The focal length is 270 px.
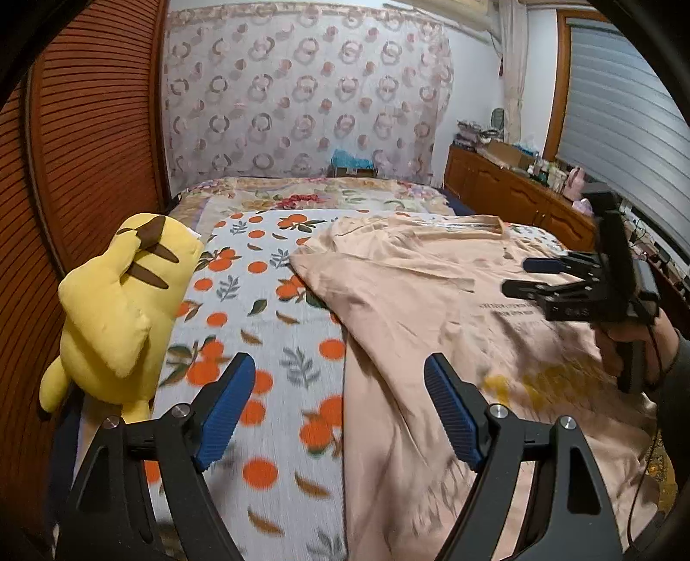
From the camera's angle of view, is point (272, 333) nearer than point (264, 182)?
Yes

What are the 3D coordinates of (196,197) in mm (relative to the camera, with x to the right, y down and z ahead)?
(-614, -401, 983)

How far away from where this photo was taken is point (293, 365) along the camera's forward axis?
18.4 centimetres

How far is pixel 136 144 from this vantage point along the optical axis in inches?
25.90

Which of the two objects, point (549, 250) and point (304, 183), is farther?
point (304, 183)

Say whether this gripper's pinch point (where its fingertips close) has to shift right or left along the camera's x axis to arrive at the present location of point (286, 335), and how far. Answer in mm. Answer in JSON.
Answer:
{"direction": "left", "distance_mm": 41}

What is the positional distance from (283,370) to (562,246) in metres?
0.593

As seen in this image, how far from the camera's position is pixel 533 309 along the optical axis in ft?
0.825

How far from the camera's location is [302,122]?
5.443ft

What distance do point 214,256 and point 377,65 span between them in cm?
204.0

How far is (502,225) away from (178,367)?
0.474 m

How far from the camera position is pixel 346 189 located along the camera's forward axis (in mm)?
1227

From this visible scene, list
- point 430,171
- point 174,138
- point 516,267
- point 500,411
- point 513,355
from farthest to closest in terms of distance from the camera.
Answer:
point 430,171, point 174,138, point 516,267, point 513,355, point 500,411

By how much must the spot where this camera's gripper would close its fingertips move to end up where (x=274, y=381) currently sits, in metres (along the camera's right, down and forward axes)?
(-0.044, 0.028, 0.042)

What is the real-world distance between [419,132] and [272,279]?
2.121m

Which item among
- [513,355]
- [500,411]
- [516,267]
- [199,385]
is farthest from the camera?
[516,267]

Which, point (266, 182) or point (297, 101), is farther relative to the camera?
point (297, 101)

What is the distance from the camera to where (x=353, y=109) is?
1658 millimetres

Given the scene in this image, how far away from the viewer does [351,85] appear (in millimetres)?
1529

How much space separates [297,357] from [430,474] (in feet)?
0.402

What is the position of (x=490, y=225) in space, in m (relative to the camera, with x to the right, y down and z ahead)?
(0.256, -0.110, 0.389)

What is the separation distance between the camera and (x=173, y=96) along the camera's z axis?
4.134 feet

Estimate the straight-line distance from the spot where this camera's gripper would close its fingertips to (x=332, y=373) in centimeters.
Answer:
5.7

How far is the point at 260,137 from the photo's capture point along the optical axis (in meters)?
1.659

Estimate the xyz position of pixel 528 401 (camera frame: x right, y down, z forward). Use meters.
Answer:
(0.151, 0.088, 0.160)

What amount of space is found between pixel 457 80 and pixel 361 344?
2435 millimetres

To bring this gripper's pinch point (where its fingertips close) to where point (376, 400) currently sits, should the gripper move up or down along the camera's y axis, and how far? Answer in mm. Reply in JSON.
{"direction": "down", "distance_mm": 38}
